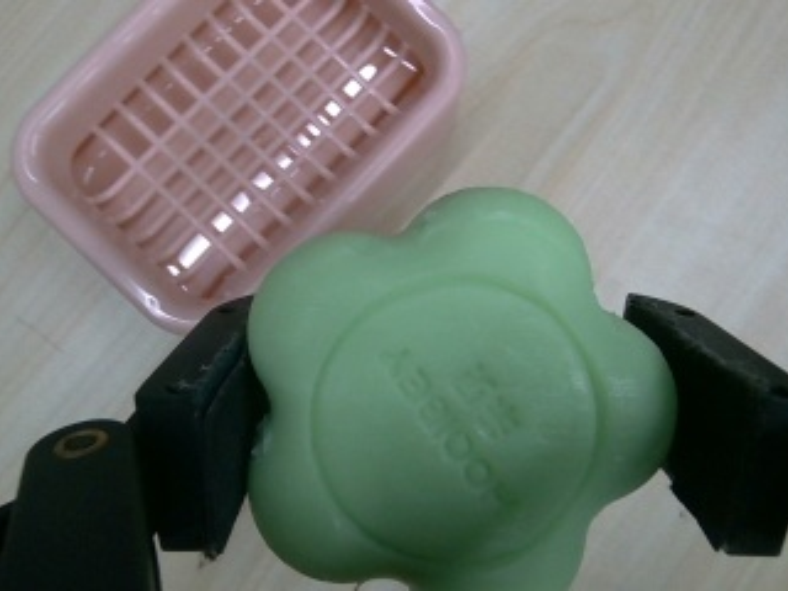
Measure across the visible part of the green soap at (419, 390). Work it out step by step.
True span ~ 5.9 cm
Endpoints: (267, 390), (673, 390)
Span in the image = 673 - 267 = 406 px
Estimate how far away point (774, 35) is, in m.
0.19
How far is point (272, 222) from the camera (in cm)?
17.4
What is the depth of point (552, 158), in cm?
18.8
